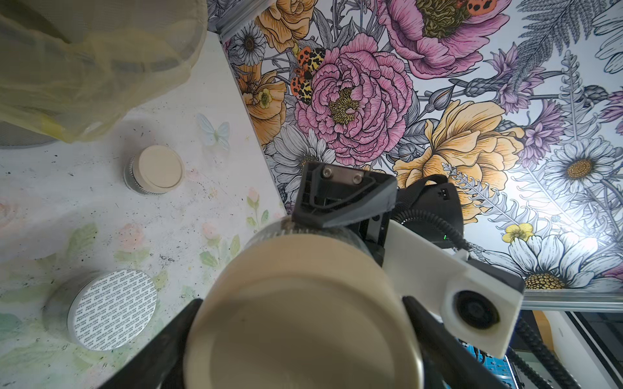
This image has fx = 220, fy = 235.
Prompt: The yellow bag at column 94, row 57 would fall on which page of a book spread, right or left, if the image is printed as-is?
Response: left

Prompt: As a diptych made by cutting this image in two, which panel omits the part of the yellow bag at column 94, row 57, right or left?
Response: right

